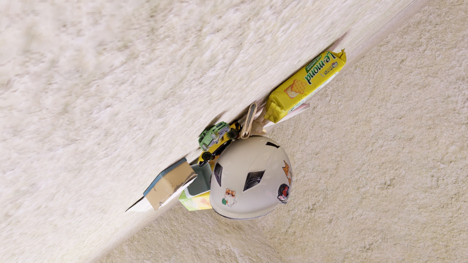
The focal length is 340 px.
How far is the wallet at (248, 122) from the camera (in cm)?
85.2
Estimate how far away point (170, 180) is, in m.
0.82
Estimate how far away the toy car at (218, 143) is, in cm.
86.6
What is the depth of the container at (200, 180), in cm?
105.4
